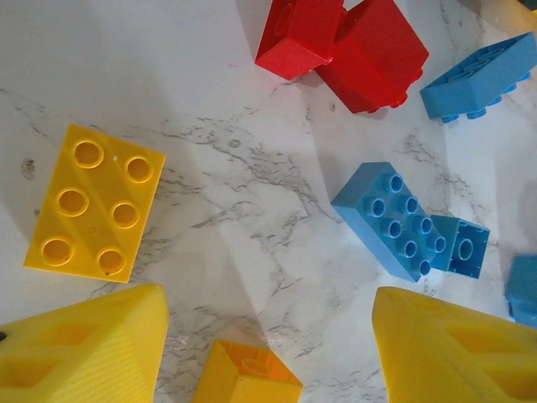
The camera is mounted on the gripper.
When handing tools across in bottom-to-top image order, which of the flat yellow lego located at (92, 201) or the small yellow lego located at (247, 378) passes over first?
the small yellow lego

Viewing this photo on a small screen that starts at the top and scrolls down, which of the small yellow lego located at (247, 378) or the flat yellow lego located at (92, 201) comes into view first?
the flat yellow lego

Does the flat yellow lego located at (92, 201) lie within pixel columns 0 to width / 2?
yes

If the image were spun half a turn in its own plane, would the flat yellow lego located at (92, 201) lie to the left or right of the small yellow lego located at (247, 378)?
right

